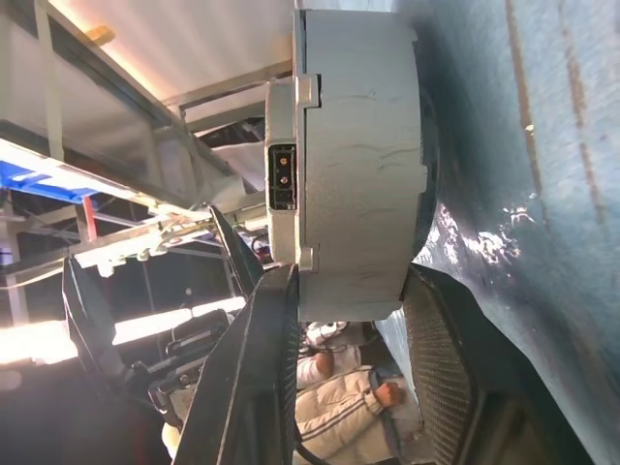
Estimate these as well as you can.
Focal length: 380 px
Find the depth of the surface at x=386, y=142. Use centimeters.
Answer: roughly 8.0cm
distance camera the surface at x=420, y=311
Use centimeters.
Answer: roughly 8.7cm
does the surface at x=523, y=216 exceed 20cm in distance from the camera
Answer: no
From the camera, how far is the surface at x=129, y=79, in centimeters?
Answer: roughly 88.3cm
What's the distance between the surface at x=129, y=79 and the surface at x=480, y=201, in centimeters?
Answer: roughly 97.4cm
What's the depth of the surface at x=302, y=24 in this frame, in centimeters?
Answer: roughly 9.0cm
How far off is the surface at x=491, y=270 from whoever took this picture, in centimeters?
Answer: roughly 10.4cm
